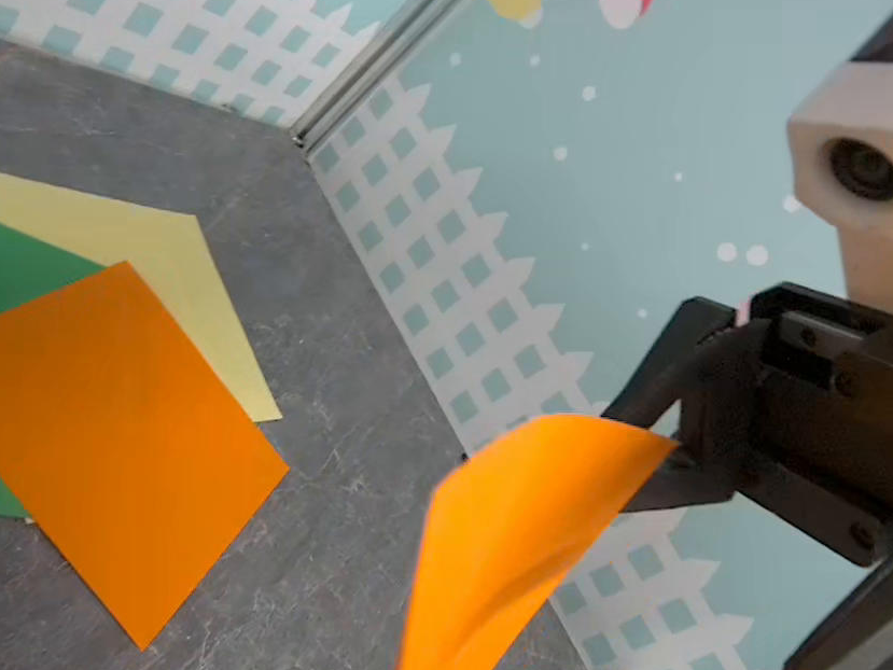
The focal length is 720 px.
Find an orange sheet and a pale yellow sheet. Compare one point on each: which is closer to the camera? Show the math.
Orange sheet: at (78, 387), depth ≈ 44.4 cm
Pale yellow sheet: at (149, 238), depth ≈ 57.1 cm
Compare the depths: 44.4 < 57.1
Closer: orange sheet
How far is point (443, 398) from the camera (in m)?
0.893
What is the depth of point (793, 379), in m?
0.234
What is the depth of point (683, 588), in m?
0.770
